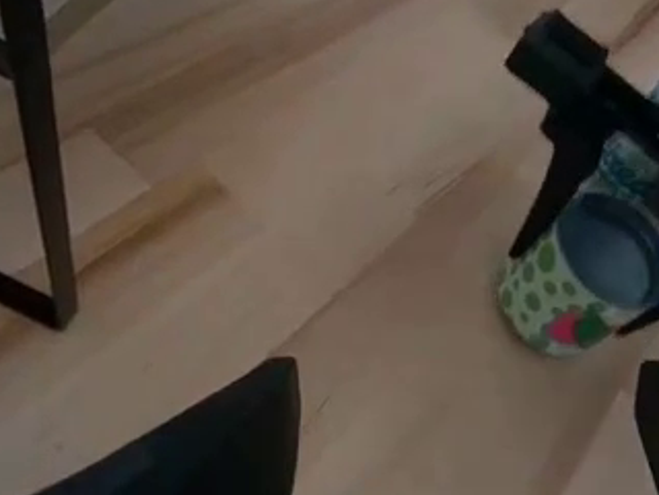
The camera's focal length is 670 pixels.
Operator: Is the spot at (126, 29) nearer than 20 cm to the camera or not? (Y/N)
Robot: N
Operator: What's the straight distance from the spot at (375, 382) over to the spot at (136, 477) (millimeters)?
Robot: The distance is about 239 mm.
